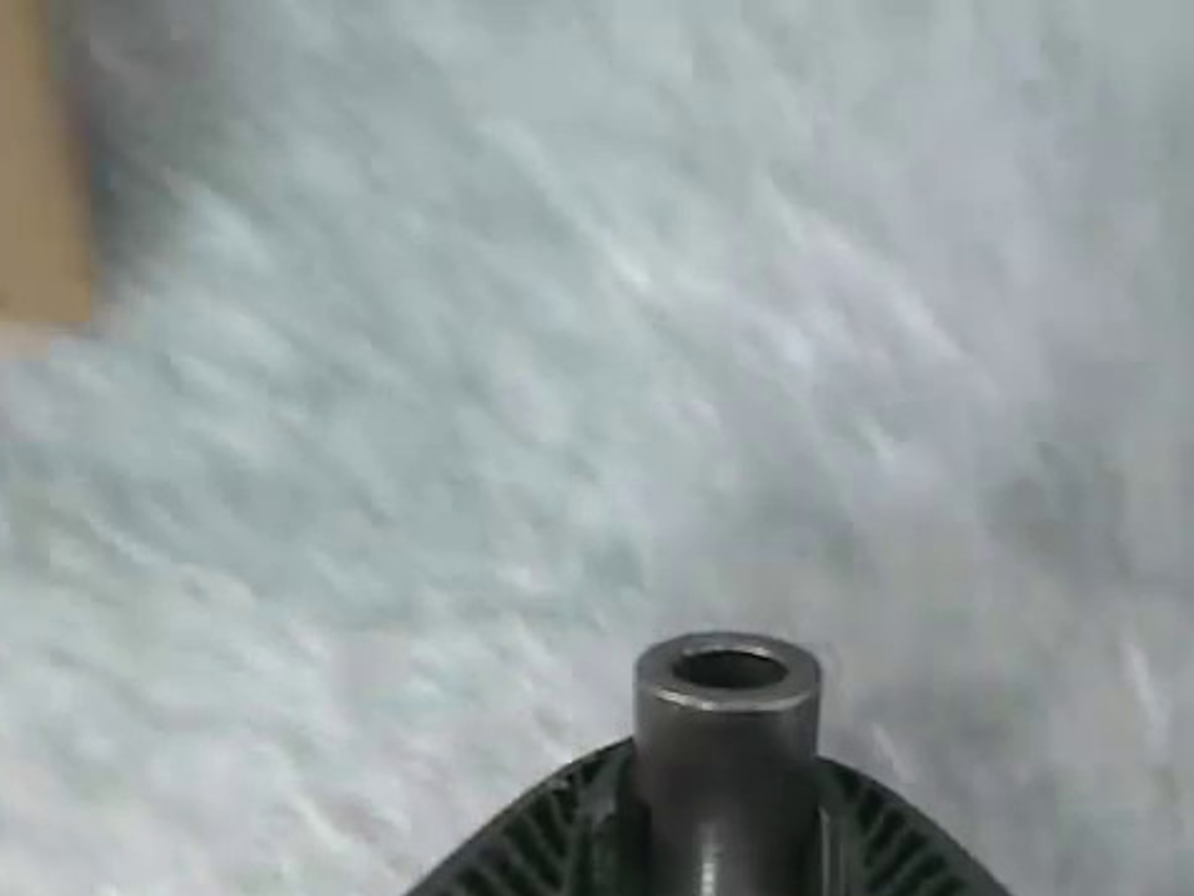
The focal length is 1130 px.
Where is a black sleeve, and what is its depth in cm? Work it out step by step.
Position in the image: (721, 842)
Opposite edges: (651, 822), (822, 820)
Size in the image = √((822 − 651)² + (822 − 820)²) = 171 px
Actual size ≈ 1.8 cm
Distance = focal length × actual size ÷ size in the image = 1130 × 1.8 ÷ 171 = 11.9 cm
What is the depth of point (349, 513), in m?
0.180
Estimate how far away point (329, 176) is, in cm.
17.2
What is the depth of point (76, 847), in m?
0.188
